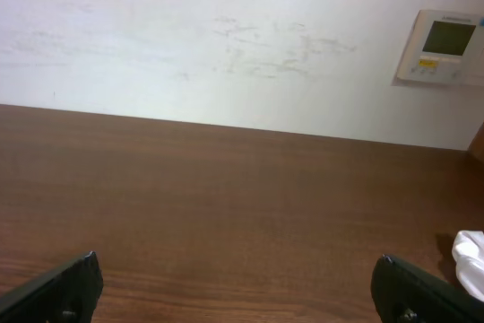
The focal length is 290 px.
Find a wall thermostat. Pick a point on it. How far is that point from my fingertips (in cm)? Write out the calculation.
Where the fingertips would meet: at (236, 267), depth ≈ 9.5 cm
Wall thermostat: at (453, 47), depth ≈ 54.0 cm
Ahead = object depth - fingertip depth = 54.0 - 9.5 = 44.5 cm
Right of the fingertips ≈ 40.6 cm
Down from the fingertips ≈ -24.7 cm
Total distance = √(ahead² + right² + down²) = √(44.5² + 40.6² + (-24.7)²) = 65.1 cm
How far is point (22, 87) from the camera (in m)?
0.585
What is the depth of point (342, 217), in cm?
39.8
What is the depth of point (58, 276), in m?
0.073
